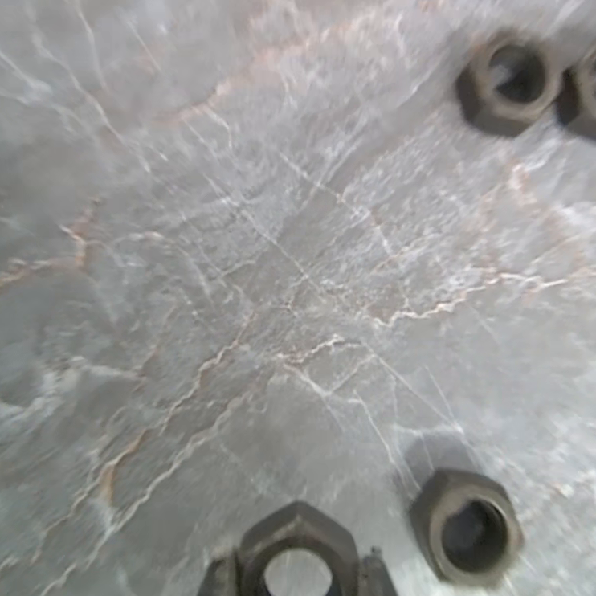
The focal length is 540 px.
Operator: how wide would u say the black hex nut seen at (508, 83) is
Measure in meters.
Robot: Approx. 0.021 meters.
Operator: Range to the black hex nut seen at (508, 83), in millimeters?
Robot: Approx. 136 millimeters.
